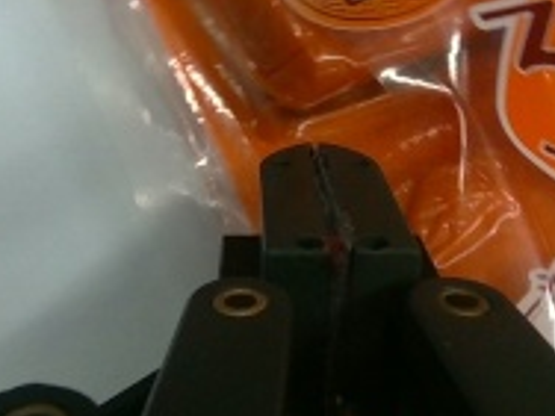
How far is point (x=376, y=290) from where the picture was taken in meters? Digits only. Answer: 0.080
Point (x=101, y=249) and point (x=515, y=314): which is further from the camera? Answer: point (x=101, y=249)
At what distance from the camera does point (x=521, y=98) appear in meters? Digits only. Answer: 0.107
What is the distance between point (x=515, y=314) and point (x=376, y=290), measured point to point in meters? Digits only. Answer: 0.016
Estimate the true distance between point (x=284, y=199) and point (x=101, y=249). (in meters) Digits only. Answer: 0.043
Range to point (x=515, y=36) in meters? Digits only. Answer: 0.112
